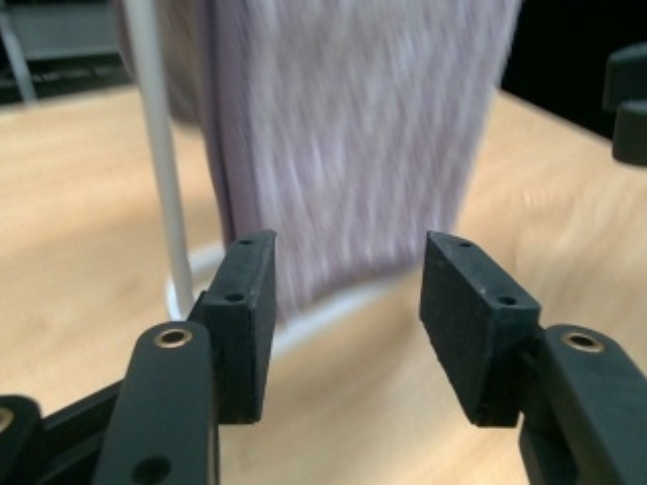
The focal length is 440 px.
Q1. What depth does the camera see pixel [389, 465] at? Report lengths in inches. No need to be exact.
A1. 7 in

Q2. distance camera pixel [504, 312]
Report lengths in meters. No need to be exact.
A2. 0.07 m

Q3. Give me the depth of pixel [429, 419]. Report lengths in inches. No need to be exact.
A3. 8 in

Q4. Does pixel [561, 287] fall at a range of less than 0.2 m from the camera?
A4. no

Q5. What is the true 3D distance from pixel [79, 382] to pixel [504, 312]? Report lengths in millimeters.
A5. 192 mm

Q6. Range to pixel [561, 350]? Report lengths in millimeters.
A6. 65 mm

